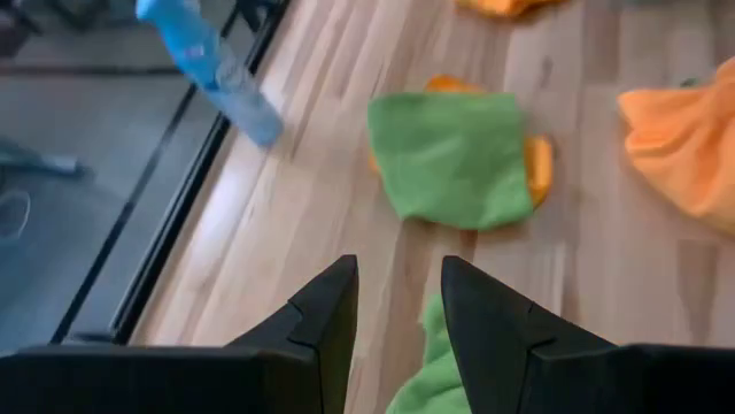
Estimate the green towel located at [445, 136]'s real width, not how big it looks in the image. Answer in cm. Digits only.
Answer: 16.1
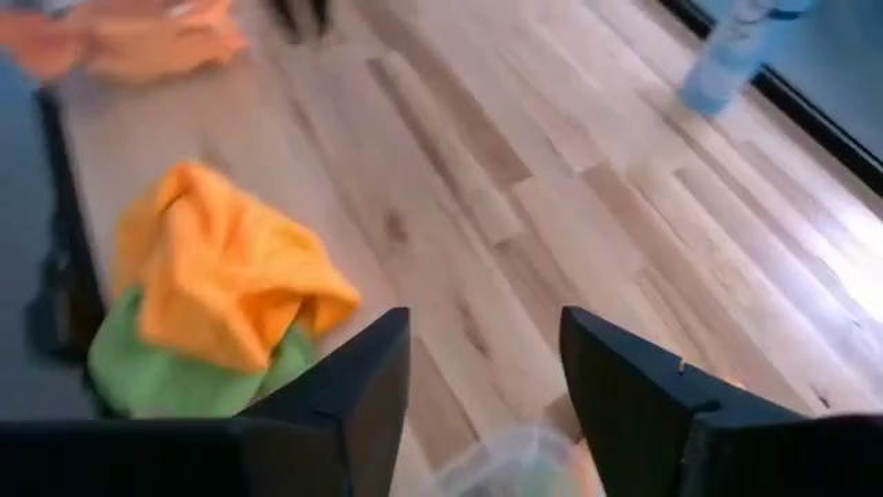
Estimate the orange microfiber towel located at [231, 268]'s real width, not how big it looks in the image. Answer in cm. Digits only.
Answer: 16.2
